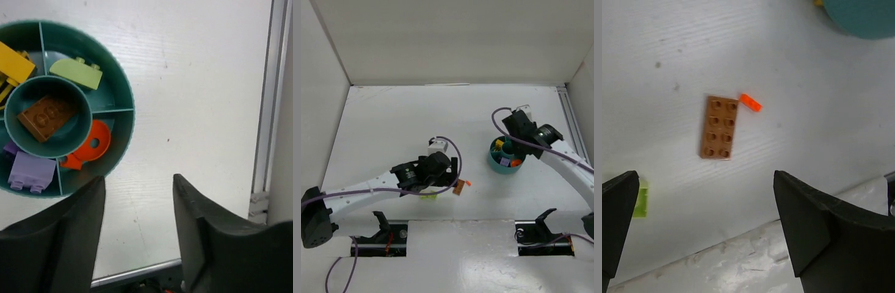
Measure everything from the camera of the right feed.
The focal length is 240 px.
What's the grasp width for the brown brick at column 719, row 127?
(A) 10 millimeters
(B) 18 millimeters
(C) 32 millimeters
Answer: (C)
Longest side of the brown brick at column 719, row 127 — how long?
(A) 18 millimeters
(B) 10 millimeters
(C) 62 millimeters
(D) 34 millimeters
Answer: (C)
If I'm looking through this camera, how far away is the brown brick at column 719, row 127?
(A) 241 millimeters
(B) 36 millimeters
(C) 128 millimeters
(D) 68 millimeters
Answer: (A)
Measure how far the brown brick at column 719, row 127 and the worktop at column 608, row 73 are from each other.
(A) 114 millimeters
(B) 71 millimeters
Answer: (A)
